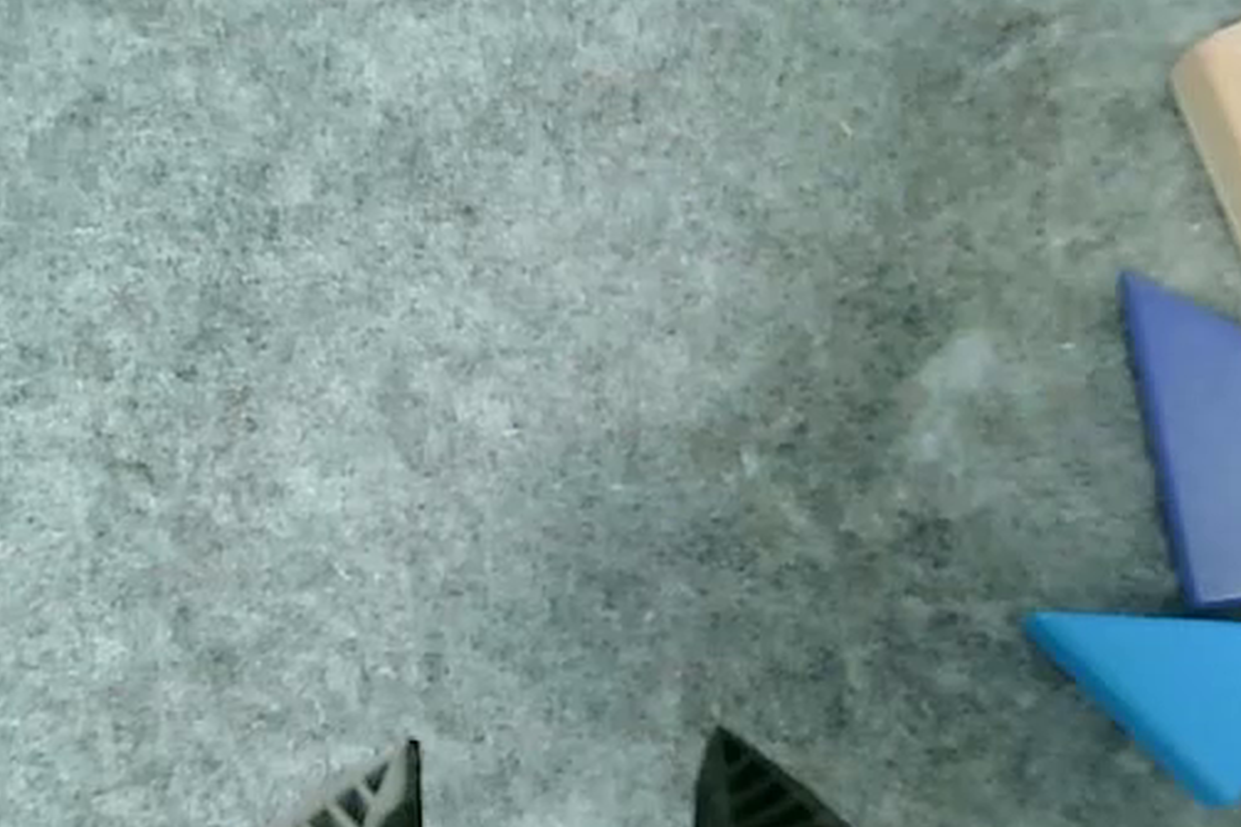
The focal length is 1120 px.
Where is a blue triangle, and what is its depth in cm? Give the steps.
Pixel: (1215, 694)
Opposite edges: (1173, 772), (1181, 621)
Size in pixels = √((1181 − 1173)² + (772 − 621)²) = 151 px
True size ≈ 1.7 cm
Depth = focal length × true size / size in pixels = 1120 × 1.7 / 151 = 12.6 cm
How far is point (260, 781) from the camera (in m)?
0.15
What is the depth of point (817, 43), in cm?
14.9
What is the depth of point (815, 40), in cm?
14.9
